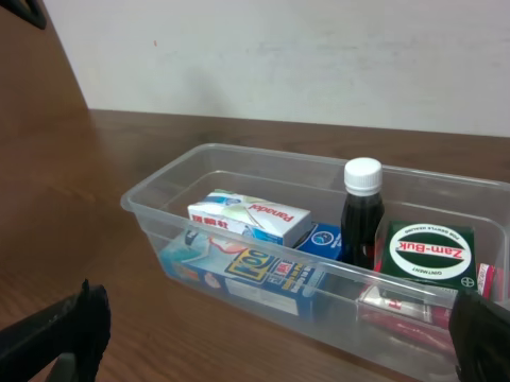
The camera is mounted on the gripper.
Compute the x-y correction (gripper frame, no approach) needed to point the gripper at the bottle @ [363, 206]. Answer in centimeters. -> 6.7 cm right; 5.7 cm down
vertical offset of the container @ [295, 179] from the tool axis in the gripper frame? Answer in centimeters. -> 6.8 cm down
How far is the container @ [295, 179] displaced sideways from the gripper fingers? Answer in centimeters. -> 1.5 cm right
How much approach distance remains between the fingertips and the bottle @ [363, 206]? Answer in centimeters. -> 17.7 cm
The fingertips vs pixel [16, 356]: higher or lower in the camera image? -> higher
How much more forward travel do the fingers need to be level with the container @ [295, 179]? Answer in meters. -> 0.257 m
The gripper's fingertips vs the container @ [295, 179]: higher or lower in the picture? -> lower
